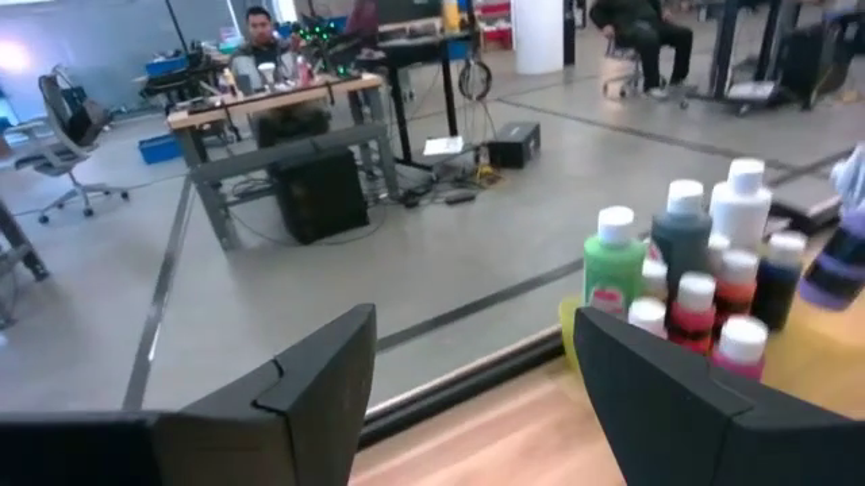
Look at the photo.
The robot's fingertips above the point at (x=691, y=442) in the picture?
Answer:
Yes.
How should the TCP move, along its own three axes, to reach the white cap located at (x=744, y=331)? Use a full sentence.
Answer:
In the tool frame, the white cap located at (x=744, y=331) is offset from the fingertips by 8.4 inches to the right, 4.4 inches down and 7.1 inches forward.
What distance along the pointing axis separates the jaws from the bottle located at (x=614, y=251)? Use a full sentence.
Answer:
Projected onto the approach axis, the distance from the fingertips to the bottle located at (x=614, y=251) comes to 9.4 inches.
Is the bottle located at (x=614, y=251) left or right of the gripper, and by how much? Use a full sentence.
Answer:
Lining my fingers up with the bottle located at (x=614, y=251) takes a sideways move of 5.3 inches to the right.
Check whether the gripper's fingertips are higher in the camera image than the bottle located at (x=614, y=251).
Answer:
No.
